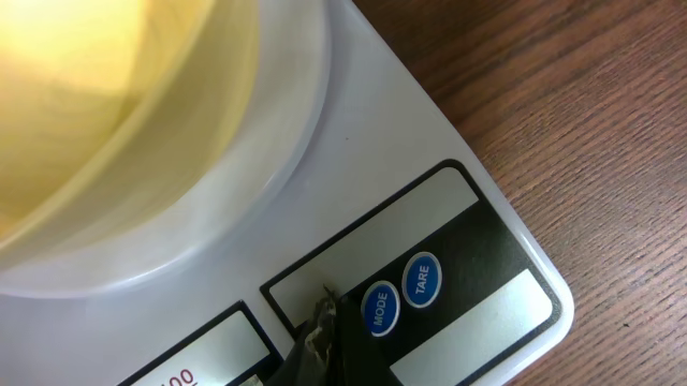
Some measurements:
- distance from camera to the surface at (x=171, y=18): 94 mm
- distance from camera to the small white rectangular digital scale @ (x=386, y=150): 104 mm
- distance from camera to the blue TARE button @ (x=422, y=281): 99 mm
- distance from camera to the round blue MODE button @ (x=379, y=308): 99 mm
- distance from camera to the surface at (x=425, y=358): 98 mm
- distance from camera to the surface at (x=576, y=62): 129 mm
